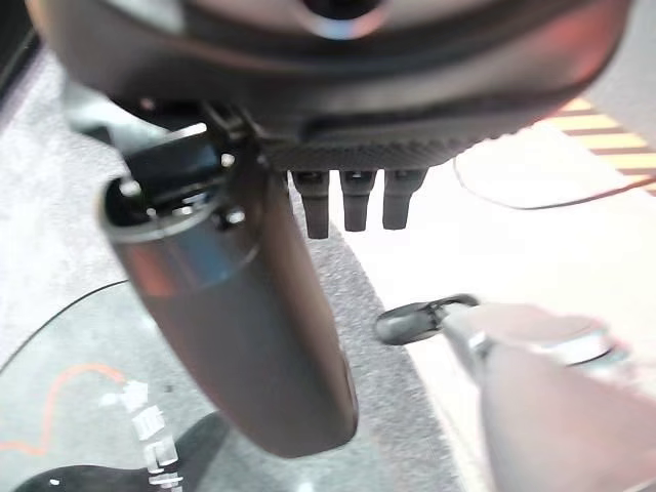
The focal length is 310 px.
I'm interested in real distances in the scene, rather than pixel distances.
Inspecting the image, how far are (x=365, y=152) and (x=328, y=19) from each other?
0.99 inches

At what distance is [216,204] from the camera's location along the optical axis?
0.046 m

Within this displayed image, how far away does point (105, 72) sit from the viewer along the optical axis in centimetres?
4.1

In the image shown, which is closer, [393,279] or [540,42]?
[540,42]

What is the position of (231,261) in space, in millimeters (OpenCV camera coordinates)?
(-15, 1, 50)

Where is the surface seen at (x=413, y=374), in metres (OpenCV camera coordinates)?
(0.159, 0.218, 0.569)

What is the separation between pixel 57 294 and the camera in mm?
791

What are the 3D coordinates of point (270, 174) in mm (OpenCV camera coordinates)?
(-11, -15, 58)

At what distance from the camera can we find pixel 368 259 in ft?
2.086

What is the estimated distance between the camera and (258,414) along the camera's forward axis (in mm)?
69

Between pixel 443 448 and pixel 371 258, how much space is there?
14.05 inches

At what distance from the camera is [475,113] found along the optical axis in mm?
51

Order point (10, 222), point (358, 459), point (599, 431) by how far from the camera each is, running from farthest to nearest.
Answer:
point (10, 222) > point (358, 459) > point (599, 431)

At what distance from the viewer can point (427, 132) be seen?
5.4cm

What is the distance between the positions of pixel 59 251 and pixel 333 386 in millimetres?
1026

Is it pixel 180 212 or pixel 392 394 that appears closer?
pixel 180 212

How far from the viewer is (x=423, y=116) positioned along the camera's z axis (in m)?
0.050

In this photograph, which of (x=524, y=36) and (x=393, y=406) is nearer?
(x=524, y=36)

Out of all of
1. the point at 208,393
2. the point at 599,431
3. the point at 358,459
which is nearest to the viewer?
the point at 208,393

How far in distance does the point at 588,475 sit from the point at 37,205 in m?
1.251

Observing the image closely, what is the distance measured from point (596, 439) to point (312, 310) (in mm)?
141

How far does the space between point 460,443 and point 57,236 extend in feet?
3.509

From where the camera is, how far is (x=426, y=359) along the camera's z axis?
55.4 cm
